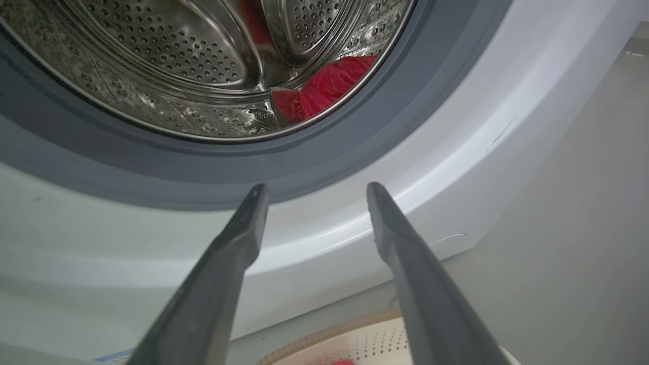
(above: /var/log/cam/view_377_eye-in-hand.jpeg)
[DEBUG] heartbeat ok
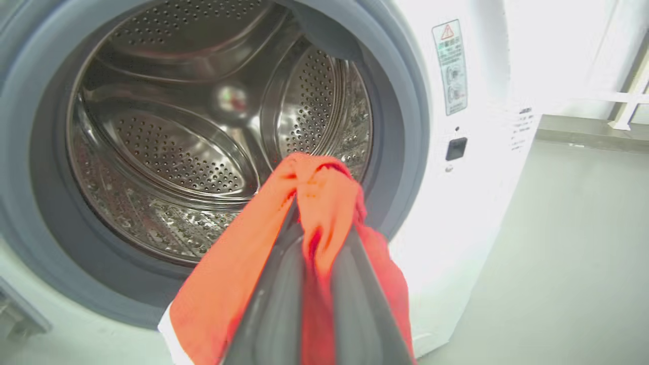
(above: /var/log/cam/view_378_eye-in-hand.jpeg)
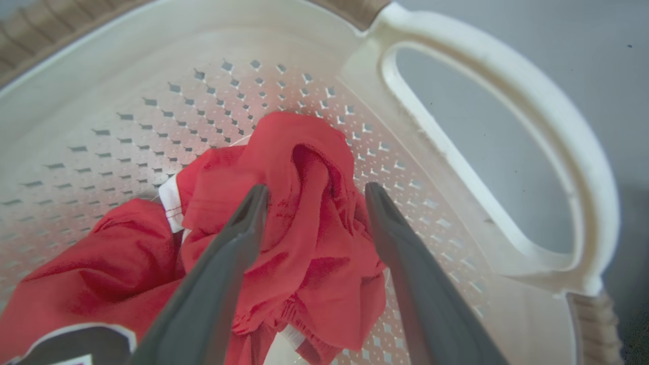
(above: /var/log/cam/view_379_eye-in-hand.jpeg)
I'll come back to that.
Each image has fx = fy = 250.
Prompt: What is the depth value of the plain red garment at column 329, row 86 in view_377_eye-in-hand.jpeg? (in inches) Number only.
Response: 13.7

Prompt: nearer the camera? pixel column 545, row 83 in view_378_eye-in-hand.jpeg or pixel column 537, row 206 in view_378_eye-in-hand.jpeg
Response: pixel column 545, row 83 in view_378_eye-in-hand.jpeg

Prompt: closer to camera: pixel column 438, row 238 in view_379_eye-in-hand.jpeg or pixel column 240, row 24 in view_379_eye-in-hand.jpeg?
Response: pixel column 240, row 24 in view_379_eye-in-hand.jpeg

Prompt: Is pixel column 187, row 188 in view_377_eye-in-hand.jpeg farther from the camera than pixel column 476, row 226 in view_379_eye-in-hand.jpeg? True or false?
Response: true

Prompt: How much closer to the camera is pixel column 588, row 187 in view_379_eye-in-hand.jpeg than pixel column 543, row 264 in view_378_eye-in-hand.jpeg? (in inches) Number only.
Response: 23.2

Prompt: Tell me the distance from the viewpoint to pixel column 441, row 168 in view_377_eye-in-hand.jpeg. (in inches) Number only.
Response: 10.4

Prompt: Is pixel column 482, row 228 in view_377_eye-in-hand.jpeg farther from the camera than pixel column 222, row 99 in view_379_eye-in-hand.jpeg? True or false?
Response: true

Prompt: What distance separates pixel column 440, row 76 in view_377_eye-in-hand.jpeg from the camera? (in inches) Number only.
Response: 7.4

